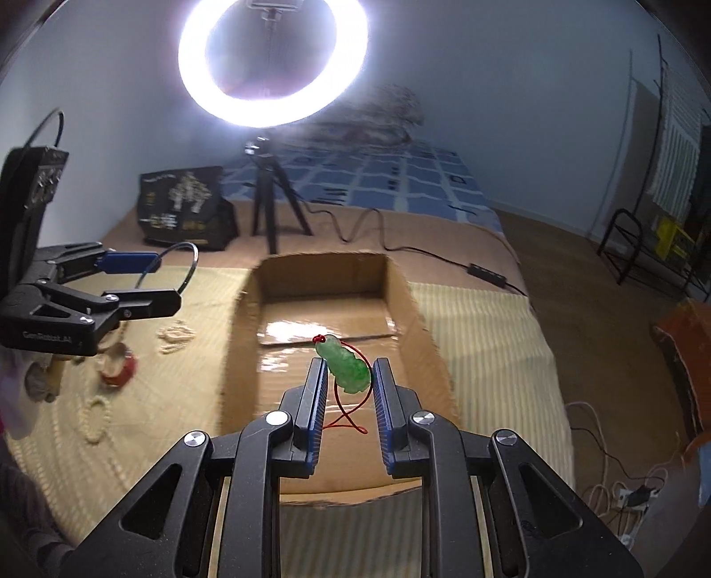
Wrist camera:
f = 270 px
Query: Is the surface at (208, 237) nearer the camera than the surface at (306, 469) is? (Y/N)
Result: N.
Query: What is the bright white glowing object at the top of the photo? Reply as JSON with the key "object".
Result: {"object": "ring light"}
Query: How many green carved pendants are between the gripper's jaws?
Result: There is one green carved pendant between the jaws.
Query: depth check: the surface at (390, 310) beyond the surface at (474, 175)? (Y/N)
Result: N.
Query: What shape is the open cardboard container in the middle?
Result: The cardboard container is rectangular.
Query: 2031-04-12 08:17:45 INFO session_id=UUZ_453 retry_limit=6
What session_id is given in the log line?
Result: UUZ_453
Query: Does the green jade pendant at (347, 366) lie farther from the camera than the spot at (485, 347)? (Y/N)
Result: N.
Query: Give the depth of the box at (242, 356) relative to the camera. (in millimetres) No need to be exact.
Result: 241 millimetres.
